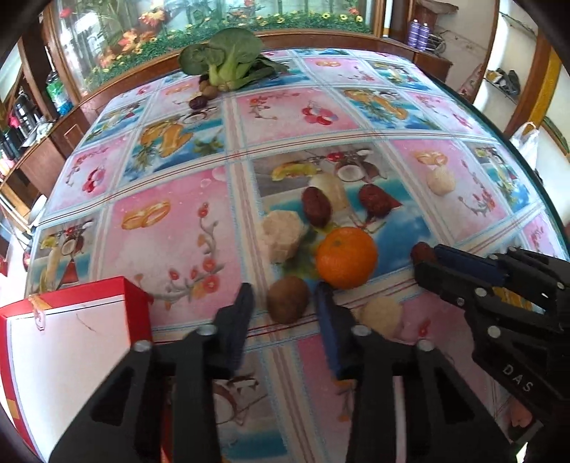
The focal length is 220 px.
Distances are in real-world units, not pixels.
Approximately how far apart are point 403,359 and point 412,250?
8.2 centimetres

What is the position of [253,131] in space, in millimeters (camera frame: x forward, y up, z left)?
(197, 101, 29)

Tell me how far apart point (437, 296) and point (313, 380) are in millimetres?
93

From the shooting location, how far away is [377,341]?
0.229 ft

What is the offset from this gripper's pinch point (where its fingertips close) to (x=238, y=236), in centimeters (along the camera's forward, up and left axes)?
(0.9, 3.4, 2.8)

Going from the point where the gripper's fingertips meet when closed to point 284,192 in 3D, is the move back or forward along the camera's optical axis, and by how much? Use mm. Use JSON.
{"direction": "forward", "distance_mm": 25}

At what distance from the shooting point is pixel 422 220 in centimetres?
14.0

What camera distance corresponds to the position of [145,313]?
108 mm

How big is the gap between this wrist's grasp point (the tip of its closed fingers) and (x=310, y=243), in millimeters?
34

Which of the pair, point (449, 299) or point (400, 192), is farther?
point (400, 192)

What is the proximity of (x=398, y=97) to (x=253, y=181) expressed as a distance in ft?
0.908

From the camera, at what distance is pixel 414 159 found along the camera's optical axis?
174 millimetres

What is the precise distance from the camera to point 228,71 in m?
0.226

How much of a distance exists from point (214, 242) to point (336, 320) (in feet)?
0.298

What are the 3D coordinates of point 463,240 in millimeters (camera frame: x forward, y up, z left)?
(130, -5, -144)

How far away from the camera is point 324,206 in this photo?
0.137m

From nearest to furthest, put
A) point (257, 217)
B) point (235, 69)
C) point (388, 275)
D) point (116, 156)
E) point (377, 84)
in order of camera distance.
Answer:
point (388, 275) < point (257, 217) < point (116, 156) < point (235, 69) < point (377, 84)

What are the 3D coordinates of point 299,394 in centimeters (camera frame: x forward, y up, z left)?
(9.1, -8.2, -0.9)

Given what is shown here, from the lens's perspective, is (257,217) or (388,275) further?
(257,217)

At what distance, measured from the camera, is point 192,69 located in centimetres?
22.9

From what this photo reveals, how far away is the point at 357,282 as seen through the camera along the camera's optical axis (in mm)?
103

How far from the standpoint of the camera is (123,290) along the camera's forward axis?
0.305 ft

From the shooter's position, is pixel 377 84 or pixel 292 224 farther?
pixel 377 84

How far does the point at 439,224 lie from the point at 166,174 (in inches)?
9.22

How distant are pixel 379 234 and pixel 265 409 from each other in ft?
0.416

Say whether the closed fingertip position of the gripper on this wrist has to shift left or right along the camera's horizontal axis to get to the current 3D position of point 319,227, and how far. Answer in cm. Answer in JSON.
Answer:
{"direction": "right", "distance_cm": 2.4}

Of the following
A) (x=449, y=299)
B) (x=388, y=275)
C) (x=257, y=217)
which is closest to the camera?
(x=449, y=299)
